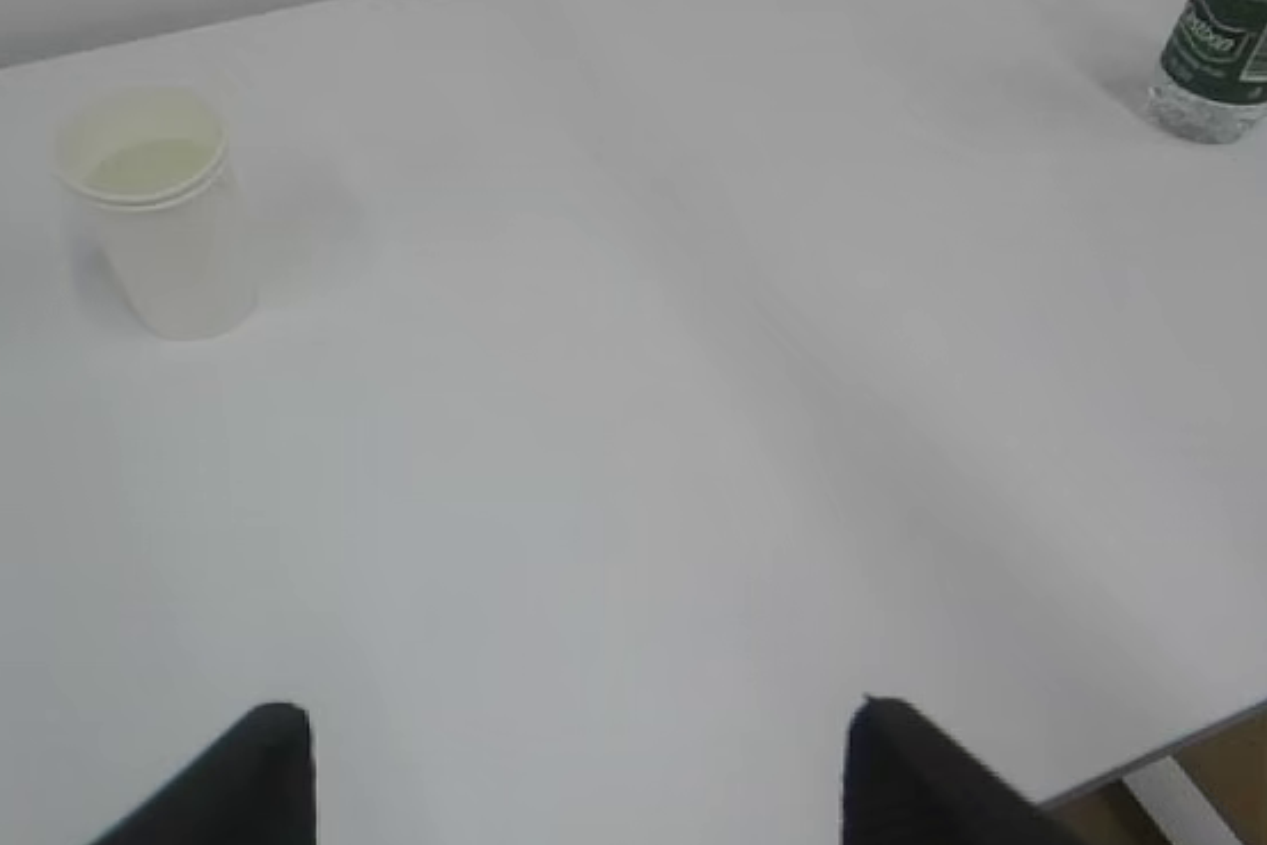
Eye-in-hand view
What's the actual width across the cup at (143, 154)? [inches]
2.3 in
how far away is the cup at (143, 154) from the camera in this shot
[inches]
18.6 in
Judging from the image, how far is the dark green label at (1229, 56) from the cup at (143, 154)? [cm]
50.1 cm
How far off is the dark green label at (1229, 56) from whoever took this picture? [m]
0.541 m
